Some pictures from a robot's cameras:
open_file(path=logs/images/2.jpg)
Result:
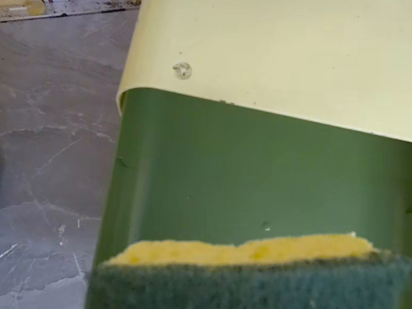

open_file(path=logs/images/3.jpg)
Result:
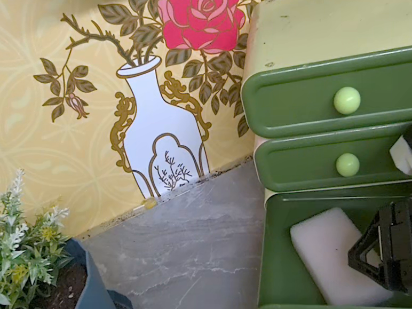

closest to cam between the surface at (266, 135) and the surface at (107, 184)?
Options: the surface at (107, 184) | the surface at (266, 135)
the surface at (266, 135)

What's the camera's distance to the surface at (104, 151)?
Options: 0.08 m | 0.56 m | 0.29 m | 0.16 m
0.56 m

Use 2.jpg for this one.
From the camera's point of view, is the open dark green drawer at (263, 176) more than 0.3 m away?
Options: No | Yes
No

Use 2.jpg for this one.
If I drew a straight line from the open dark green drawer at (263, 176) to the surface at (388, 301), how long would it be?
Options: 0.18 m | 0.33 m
0.18 m

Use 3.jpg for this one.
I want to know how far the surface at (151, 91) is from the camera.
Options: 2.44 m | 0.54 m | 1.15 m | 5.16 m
0.54 m

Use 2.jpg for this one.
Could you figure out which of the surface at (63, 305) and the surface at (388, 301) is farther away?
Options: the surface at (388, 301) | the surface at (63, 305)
the surface at (63, 305)

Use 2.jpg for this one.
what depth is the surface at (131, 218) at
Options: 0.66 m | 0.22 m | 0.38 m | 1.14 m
0.22 m

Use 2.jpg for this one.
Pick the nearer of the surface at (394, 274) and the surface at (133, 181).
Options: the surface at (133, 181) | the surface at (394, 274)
the surface at (394, 274)

